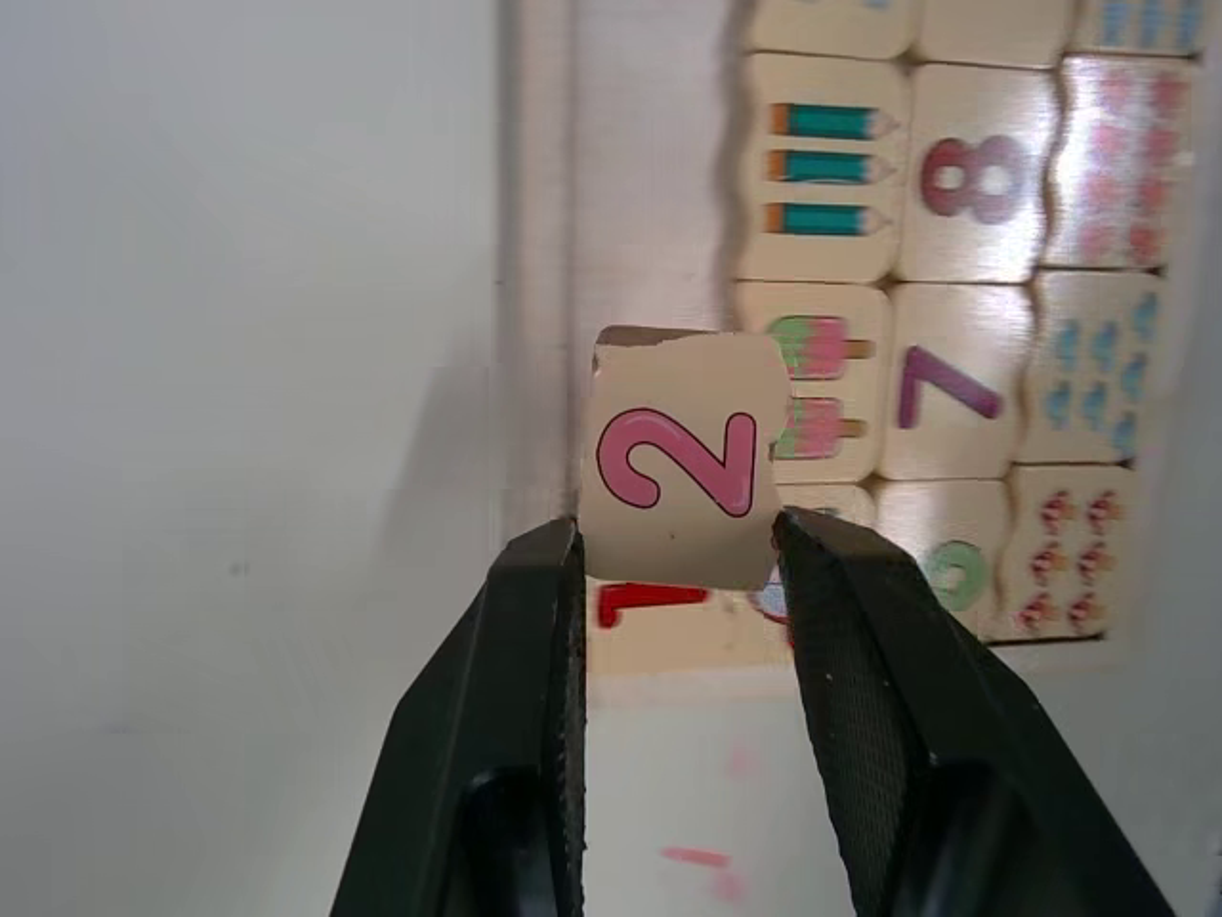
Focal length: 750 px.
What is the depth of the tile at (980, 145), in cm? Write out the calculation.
Physical size ~ 3.5 cm
Opposite edges: (968, 281), (988, 70)
Size in the image = sqrt((988 - 968)**2 + (281 - 70)**2) = 212 px
Depth = focal length * physical size / size in the image = 750 * 3.5 / 212 = 12.4 cm
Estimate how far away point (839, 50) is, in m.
0.121
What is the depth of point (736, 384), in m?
0.098
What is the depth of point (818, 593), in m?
0.085
